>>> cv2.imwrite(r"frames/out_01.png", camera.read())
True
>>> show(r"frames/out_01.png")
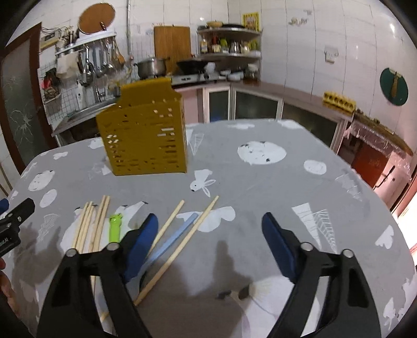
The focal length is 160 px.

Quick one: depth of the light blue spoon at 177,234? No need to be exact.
~190 mm
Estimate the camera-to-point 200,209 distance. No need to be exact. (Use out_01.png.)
~223 mm
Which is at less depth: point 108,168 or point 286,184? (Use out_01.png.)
point 286,184
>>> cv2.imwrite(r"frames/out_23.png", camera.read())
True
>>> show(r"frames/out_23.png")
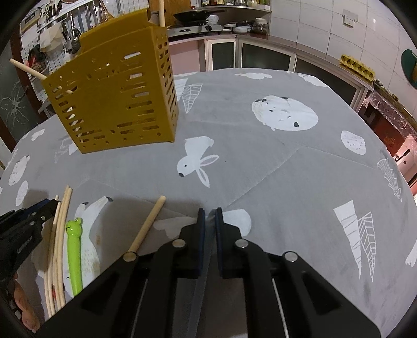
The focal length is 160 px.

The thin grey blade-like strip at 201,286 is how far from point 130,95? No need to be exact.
~178 mm
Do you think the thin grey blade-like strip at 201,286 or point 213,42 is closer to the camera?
the thin grey blade-like strip at 201,286
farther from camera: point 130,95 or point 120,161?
point 120,161
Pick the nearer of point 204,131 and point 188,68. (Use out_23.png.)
point 204,131
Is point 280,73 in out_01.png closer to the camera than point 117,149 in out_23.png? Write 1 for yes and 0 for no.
0
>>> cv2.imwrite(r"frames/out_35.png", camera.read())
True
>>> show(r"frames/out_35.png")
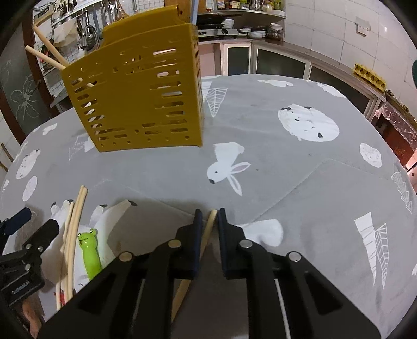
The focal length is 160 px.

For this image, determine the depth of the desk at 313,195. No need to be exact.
~131 mm
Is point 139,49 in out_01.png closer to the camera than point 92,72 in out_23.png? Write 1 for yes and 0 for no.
0
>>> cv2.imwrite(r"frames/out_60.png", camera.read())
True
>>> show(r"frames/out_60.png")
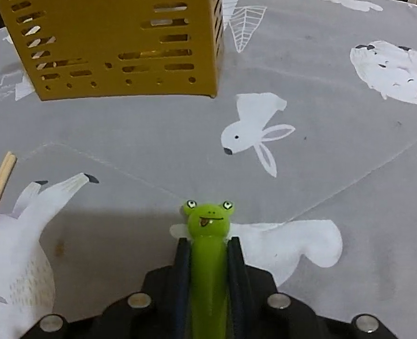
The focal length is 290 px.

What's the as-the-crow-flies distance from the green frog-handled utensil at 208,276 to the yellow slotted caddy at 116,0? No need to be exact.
~154 mm
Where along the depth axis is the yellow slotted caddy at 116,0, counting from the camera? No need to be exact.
~144 mm
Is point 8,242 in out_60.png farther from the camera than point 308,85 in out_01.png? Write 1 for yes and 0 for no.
0
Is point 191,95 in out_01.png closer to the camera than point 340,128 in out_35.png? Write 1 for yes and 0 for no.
0
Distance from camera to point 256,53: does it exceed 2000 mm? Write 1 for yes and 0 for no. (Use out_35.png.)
0
